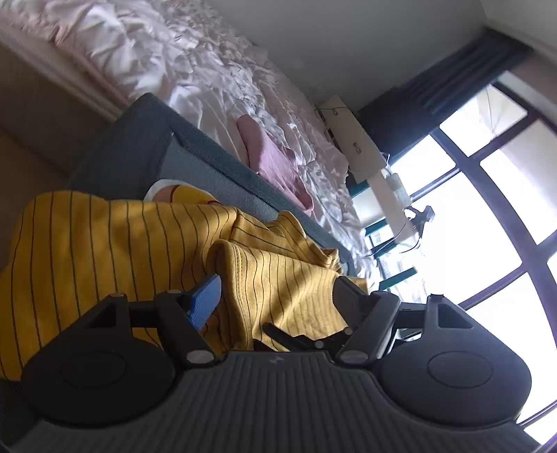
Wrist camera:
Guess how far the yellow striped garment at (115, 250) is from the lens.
Roughly 0.15 m

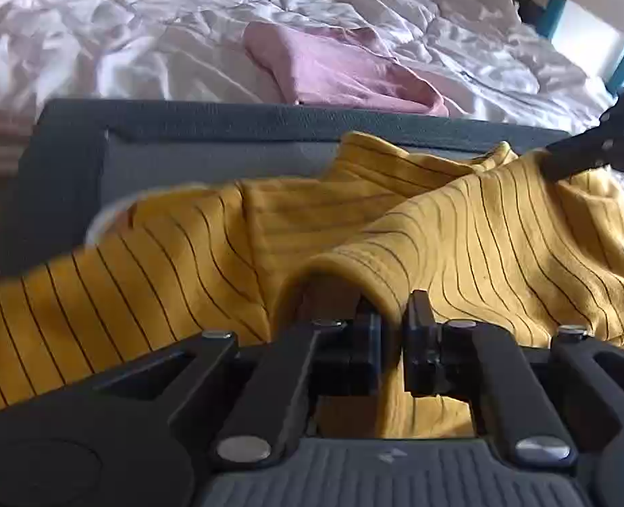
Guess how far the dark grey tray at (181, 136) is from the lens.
Roughly 0.36 m

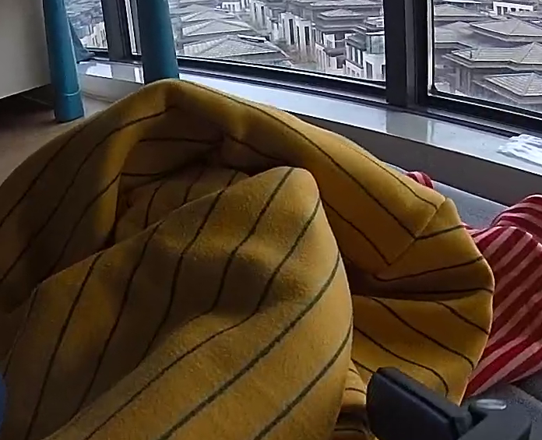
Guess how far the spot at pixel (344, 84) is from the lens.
Roughly 0.98 m

